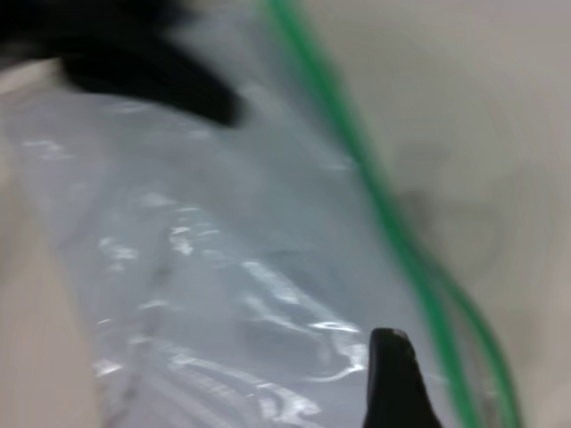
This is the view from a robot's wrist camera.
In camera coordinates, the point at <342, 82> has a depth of 34.3 cm.
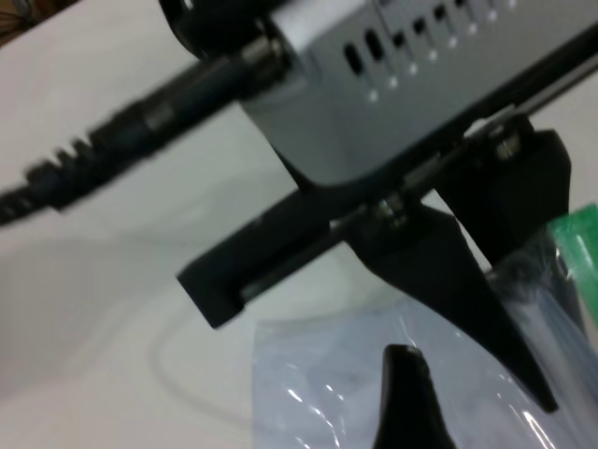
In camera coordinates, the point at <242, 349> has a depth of 32.0 cm.
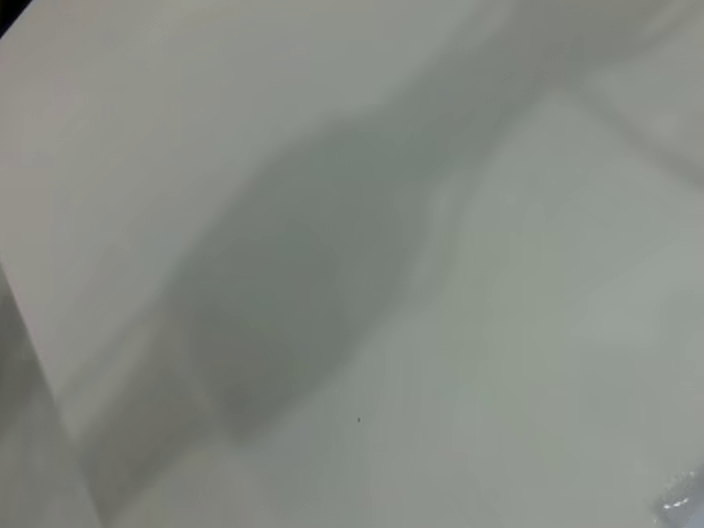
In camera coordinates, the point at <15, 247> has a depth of 64.8 cm.
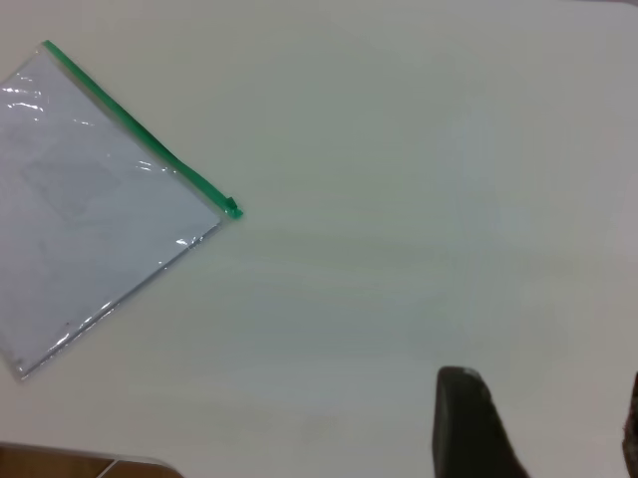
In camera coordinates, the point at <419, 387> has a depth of 48.2 cm.
